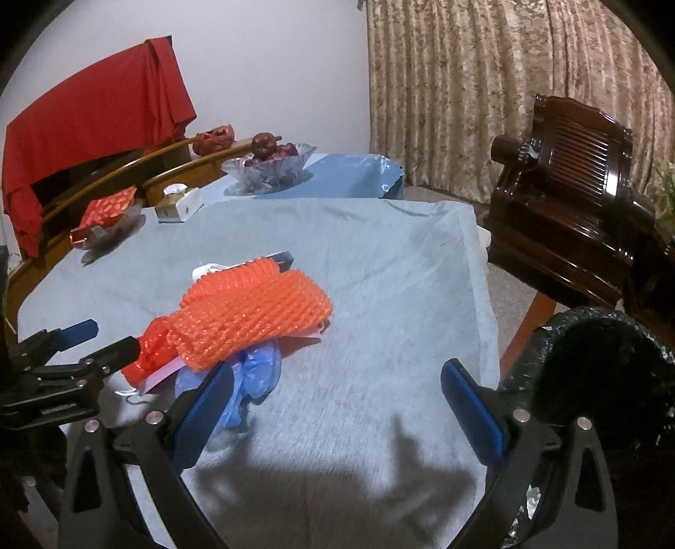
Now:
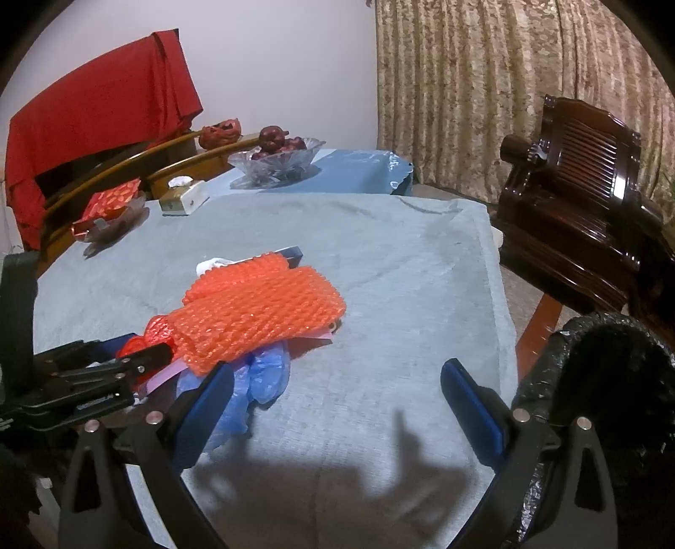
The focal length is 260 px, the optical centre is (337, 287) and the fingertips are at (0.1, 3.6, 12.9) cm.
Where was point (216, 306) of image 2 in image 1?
[211, 308]
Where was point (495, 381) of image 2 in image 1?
[476, 374]
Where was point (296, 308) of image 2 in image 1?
[285, 309]
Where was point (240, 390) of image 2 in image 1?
[236, 388]
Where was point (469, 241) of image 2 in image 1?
[454, 242]
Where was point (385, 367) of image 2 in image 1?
[371, 364]
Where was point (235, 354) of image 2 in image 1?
[229, 351]
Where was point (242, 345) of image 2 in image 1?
[235, 343]
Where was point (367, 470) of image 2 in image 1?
[354, 459]
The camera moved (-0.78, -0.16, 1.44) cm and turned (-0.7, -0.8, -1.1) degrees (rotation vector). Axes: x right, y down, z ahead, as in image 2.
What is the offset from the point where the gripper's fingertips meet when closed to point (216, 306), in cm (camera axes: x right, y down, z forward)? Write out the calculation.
In image 1: (211, 308)
Lens distortion: small
Without the rotation = (211, 308) rotated by (0.7, 0.8, 1.1) degrees = (215, 302)
Parallax in y = 302 - 306 = -4 px, too small to triangulate
Depth: about 15.6 cm
Right of the camera: about -7.9 cm
Down from the camera: about 1.2 cm
From the fingertips = (right, down, depth) - fingertips = (-7.9, 1.2, 15.6) - (0.1, 3.6, 12.9) = (-8.0, -2.4, 2.7) cm
If I closed now, would that point be between the fingertips? no
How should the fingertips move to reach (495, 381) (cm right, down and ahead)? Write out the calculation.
In image 1: (476, 374)
Lens distortion: too large to triangulate
Depth: about 15.2 cm
Right of the camera: about 11.4 cm
Down from the camera: about 6.7 cm
From the fingertips = (right, down, depth) - fingertips = (11.4, 6.7, 15.2) - (0.1, 3.6, 12.9) = (11.3, 3.1, 2.3) cm
If I closed now, would that point be between the fingertips? no
